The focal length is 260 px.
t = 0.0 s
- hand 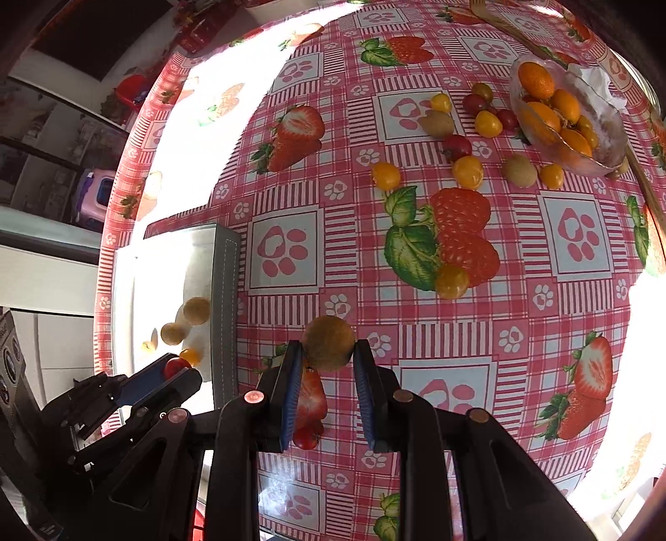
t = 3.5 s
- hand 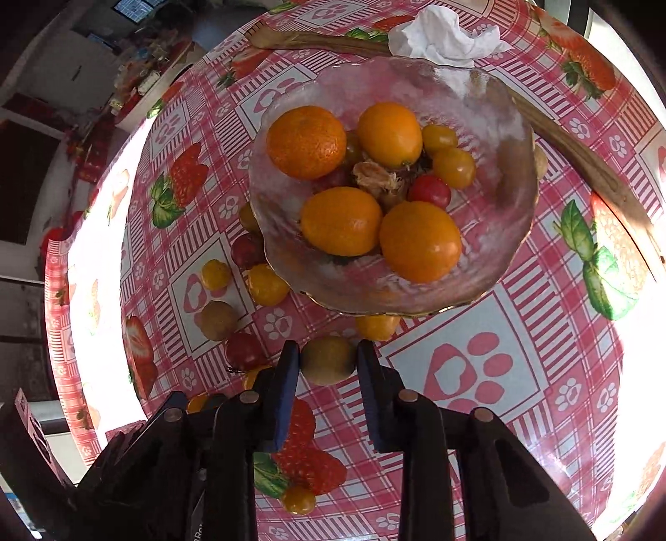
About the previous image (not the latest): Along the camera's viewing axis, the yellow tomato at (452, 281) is 0.146 metres out.
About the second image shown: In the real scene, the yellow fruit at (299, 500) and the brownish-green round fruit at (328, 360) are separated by 0.097 metres, point to point.
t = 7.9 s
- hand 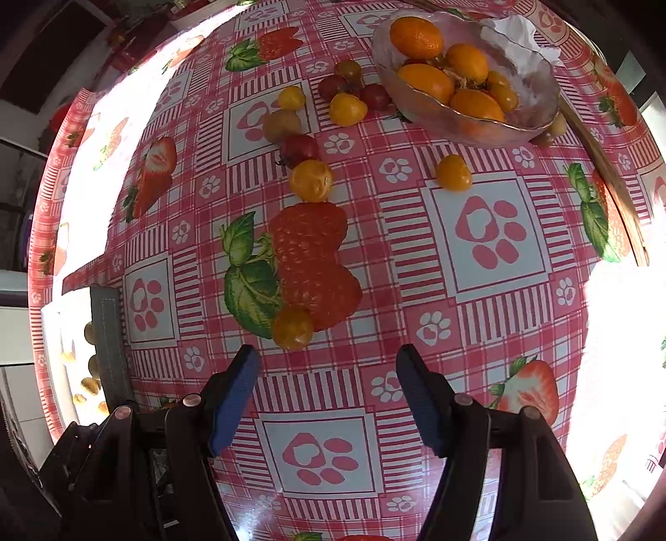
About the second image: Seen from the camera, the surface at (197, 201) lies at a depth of 0.186 metres.
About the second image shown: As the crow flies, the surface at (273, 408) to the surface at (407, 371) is 0.072 metres.
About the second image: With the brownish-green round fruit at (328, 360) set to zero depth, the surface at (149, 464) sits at -0.065 metres.
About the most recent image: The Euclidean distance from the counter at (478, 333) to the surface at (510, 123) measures 0.150 metres.
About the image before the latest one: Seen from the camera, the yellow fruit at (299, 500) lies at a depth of 0.113 metres.
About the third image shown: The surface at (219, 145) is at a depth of 0.168 metres.
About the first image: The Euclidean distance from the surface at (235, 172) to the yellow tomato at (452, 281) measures 0.233 metres.
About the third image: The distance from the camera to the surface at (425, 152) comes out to 0.135 metres.
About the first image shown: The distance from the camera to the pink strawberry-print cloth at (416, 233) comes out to 0.173 metres.
